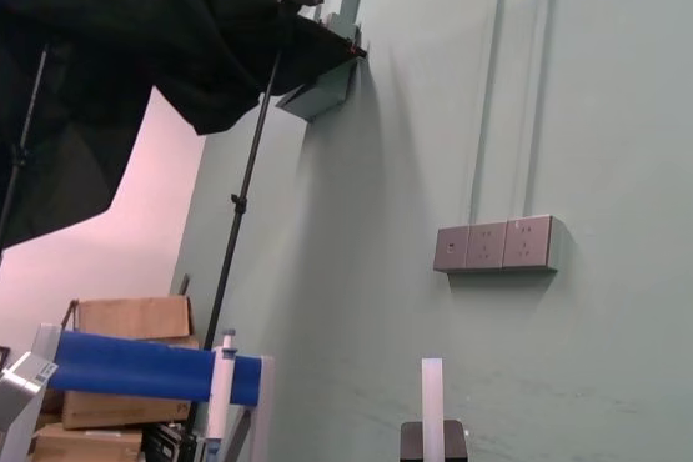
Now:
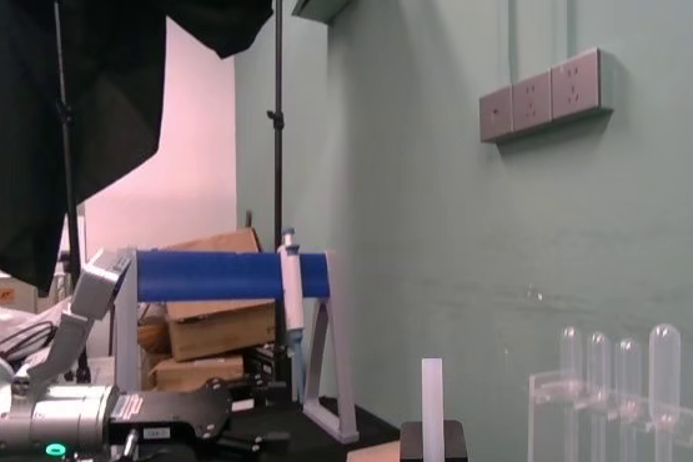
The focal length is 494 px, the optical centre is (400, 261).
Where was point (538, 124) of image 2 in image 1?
[489, 267]
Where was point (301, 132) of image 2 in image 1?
[259, 213]
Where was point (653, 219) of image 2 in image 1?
[582, 380]
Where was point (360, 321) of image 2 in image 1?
[279, 418]
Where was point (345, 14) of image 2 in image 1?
[326, 117]
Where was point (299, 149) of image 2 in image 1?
[253, 228]
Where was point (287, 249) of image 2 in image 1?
[224, 351]
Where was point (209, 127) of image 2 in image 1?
[166, 185]
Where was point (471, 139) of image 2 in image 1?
[424, 265]
